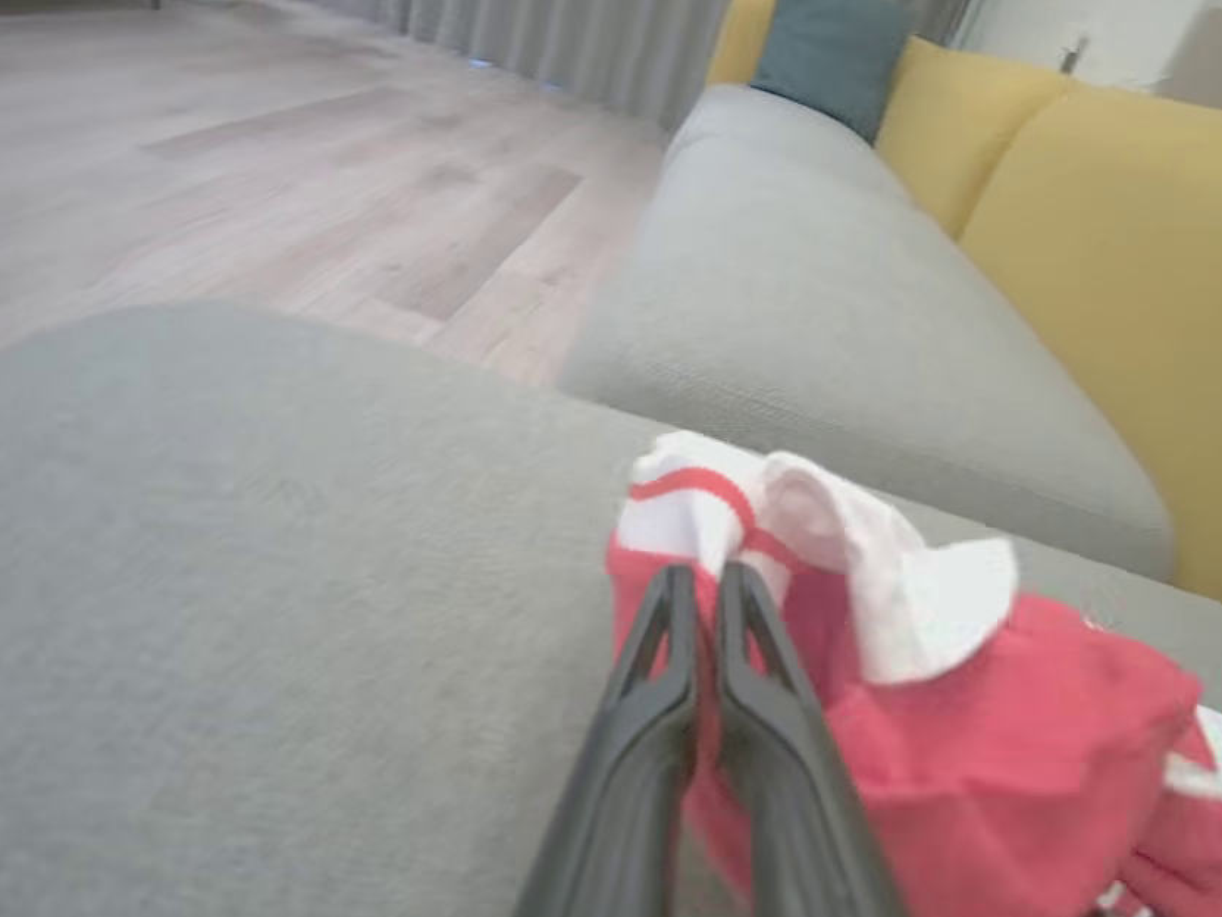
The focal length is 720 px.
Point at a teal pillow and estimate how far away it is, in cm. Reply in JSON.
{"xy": [843, 27], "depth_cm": 227.9}
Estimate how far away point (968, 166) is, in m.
1.520
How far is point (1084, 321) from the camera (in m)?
0.939
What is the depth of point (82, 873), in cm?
15.1
